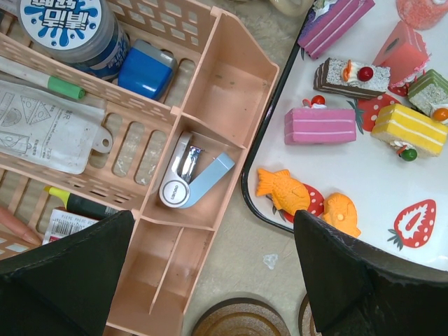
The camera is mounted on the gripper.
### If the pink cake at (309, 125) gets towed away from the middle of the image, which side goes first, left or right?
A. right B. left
A

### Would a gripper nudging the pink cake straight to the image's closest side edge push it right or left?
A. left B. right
B

